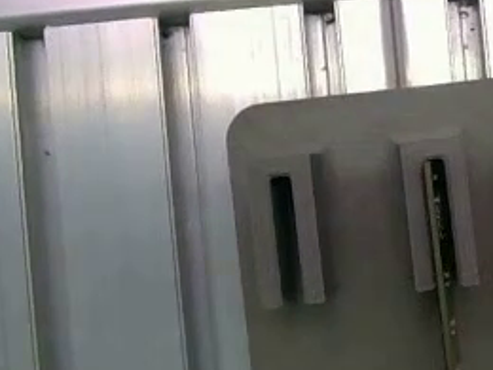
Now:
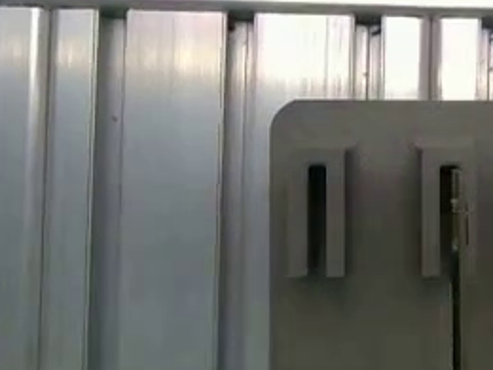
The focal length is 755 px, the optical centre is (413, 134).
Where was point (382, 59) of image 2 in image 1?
[340, 49]
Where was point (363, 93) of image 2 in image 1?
[323, 90]
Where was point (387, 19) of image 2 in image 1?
[341, 4]
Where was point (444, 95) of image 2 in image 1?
[416, 81]
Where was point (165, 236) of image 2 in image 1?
[118, 280]
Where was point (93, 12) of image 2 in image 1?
[6, 35]
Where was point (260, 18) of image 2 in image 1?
[196, 18]
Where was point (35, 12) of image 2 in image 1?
out of view
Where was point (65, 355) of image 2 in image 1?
out of view
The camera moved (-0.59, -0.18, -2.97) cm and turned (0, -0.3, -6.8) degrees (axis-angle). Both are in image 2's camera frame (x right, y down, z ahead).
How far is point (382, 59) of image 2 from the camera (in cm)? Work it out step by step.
Match in image 1: (340, 49)
Lens distortion: small
Corrected for the turn = (340, 49) rotated by (0, 0.3, 6.8) degrees = (355, 41)
Disparity in x = 355 − 382 = -27 px
Pixels from centre = 355 − 413 = -58 px
Depth = (focal length × move right − pixels from centre × move ahead) / disparity = (755 × (-0.59) − (-58) × (-2.97)) / (-27) = (-445.45 − 172.26) / (-27) = -617.71 / (-27) = 22.9 cm
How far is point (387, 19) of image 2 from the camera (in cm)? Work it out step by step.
Match in image 1: (341, 4)
Lens distortion: small
Corrected for the turn = (341, 4) rotated by (0, 0.3, 6.8) degrees = (361, -3)
Disparity in x = 361 − 387 = -26 px
Pixels from centre = 361 − 413 = -52 px
Depth = (focal length × move right − pixels from centre × move ahead) / disparity = (755 × (-0.59) − (-52) × (-2.97)) / (-26) = (-445.45 − 154.44) / (-26) = -599.89 / (-26) = 23.1 cm
